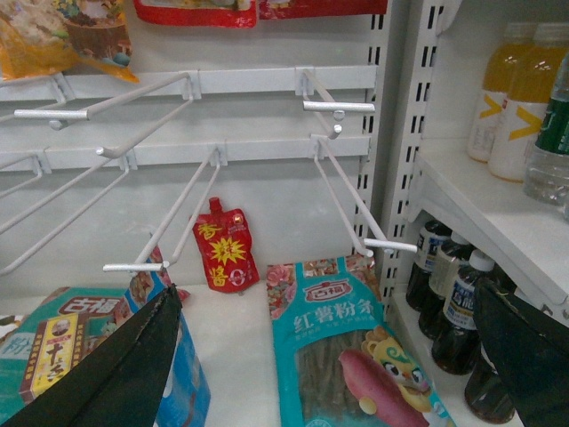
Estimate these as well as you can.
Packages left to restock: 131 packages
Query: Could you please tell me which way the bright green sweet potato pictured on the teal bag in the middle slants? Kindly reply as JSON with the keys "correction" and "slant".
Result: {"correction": "The sweet potato pictured on the bag is pinkish-purple, not bright green.", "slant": "down towards the right"}
Query: Which sits closer to the camera, the teal sweet-potato noodle bag seen at (347, 357) or the spot at pixel (289, 185), in this frame?
Result: the teal sweet-potato noodle bag seen at (347, 357)
Query: Give me the range from the camera to the spot at pixel (274, 322).
Result: 0.563 m
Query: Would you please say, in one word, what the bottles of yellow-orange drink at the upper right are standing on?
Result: Shelf
Query: Compute the norm of the vector from the spot at pixel (11, 318) to the spot at pixel (257, 146).
Result: 0.513 m
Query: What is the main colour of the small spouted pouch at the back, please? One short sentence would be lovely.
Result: The small spouted pouch is mainly red.
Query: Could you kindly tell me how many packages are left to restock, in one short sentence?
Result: There are 131 packages left to restock.
Query: depth of the spot at pixel (250, 322)
Result: 0.587 m
